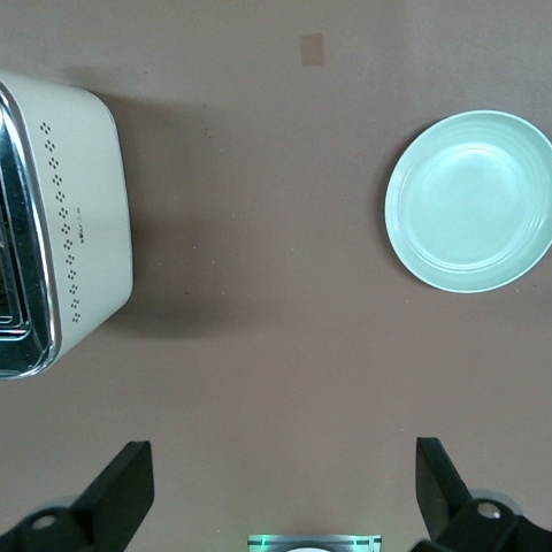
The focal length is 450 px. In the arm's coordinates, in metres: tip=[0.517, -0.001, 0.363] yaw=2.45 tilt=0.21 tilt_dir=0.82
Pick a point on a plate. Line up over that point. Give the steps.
Plate: at (476, 194)
Spot straight below the gripper: (309, 239)
Gap right in the picture: about 0.188 m
Gap up in the picture: about 0.048 m
Picture right, in the arm's axes = (cos(yaw), sin(yaw)) = (cos(2.45), sin(2.45)) = (-0.770, 0.638)
Picture up, in the arm's axes = (-sin(yaw), cos(yaw)) = (-0.638, -0.770)
Move = gap right * picture right + gap up * picture up = 0.188 * (-0.770, 0.638) + 0.048 * (-0.638, -0.770) = (-0.175, 0.083) m
Goal = tip + move = (0.517, -0.001) + (-0.175, 0.083) = (0.342, 0.082) m
Length of the move = sqrt((-0.175)^2 + 0.083^2) = 0.194 m
Lined up already (within 0.02 m)? 0.194 >= 0.02, so no
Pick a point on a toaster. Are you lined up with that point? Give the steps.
Toaster: at (39, 258)
Spot straight below the gripper: (309, 239)
Gap right in the picture: about -0.204 m
Gap up in the picture: about 0.028 m, after correcting for the viewing angle (in raw pixels, the point is below the landing spot)
Picture right, in the arm's axes = (cos(yaw), sin(yaw)) = (cos(2.45), sin(2.45)) = (-0.770, 0.638)
Picture up, in the arm's axes = (-sin(yaw), cos(yaw)) = (-0.638, -0.770)
Move = gap right * picture right + gap up * picture up = -0.204 * (-0.770, 0.638) + 0.028 * (-0.638, -0.770) = (0.139, -0.152) m
Goal = tip + move = (0.517, -0.001) + (0.139, -0.152) = (0.656, -0.153) m
Length of the move = sqrt(0.139^2 + (-0.152)^2) = 0.206 m
Lined up (within 0.02 m)? 0.206 >= 0.02, so no
